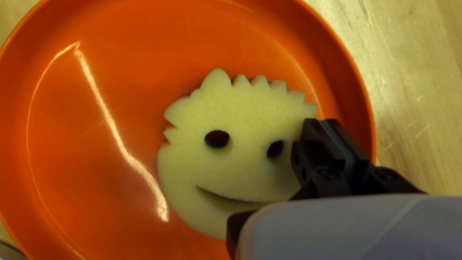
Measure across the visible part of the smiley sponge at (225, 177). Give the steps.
Real span: about 10.0 cm
Endpoints: (213, 237), (247, 79)
Span in pixels = sqrt((247 - 213)^2 + (237 - 79)^2) = 162 px
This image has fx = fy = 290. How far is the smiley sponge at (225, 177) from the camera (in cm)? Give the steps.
Depth = focal length * real span / span in pixels = 290 * 10.0 / 162 = 17.9 cm
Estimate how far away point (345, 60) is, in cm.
16.7
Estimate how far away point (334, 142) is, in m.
0.13
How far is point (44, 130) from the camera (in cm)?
20.0
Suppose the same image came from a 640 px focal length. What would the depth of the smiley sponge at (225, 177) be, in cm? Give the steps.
Depth = focal length * real span / span in pixels = 640 * 10.0 / 162 = 39.5 cm
